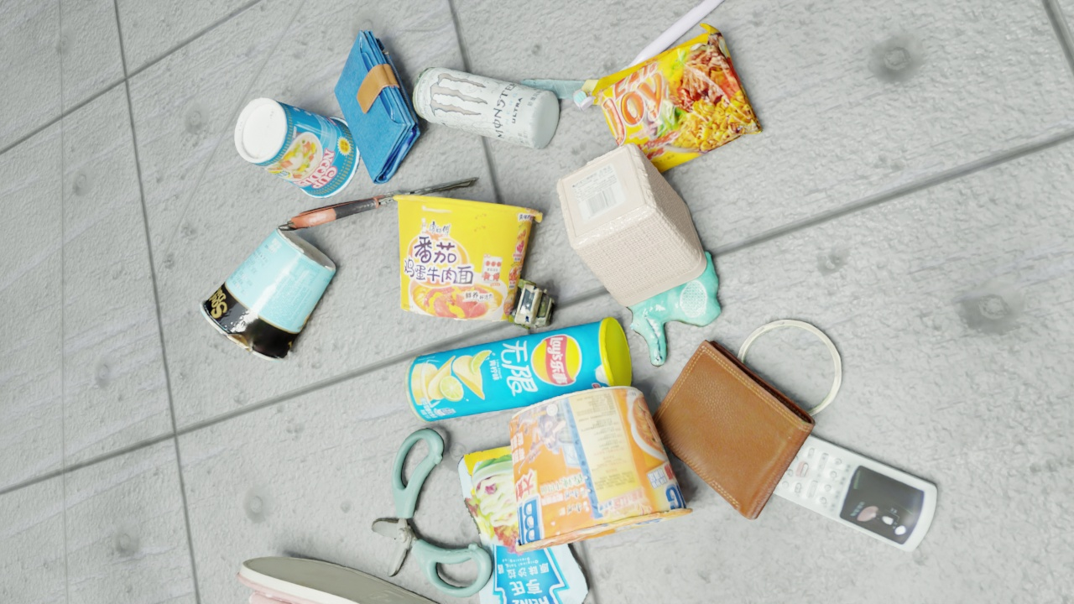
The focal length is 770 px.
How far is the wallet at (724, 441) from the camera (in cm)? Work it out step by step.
Edge pixels: (674, 383), (786, 471)
True size parallel to the image plane ~ 12.1 cm
Size in pixels = sqrt((786 - 674)**2 + (471 - 383)**2) = 142 px
Distance from the camera = focal length * true size / size in pixels = 770 * 12.1 / 142 = 65.6 cm
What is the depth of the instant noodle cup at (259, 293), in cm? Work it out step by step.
Edge pixels: (307, 240), (234, 342)
True size parallel to the image plane ~ 13.8 cm
Size in pixels = sqrt((307 - 234)**2 + (342 - 240)**2) = 125 px
Distance from the camera = focal length * true size / size in pixels = 770 * 13.8 / 125 = 85.0 cm
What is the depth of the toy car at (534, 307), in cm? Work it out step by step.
Edge pixels: (539, 285), (526, 328)
True size parallel to the image plane ~ 4.2 cm
Size in pixels = sqrt((539 - 526)**2 + (328 - 285)**2) = 45 px
Distance from the camera = focal length * true size / size in pixels = 770 * 4.2 / 45 = 71.9 cm
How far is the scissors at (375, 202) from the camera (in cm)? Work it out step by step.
Edge pixels: (278, 226), (477, 177)
True size parallel to the image plane ~ 21.7 cm
Size in pixels = sqrt((477 - 278)**2 + (226 - 177)**2) = 205 px
Distance from the camera = focal length * true size / size in pixels = 770 * 21.7 / 205 = 81.5 cm
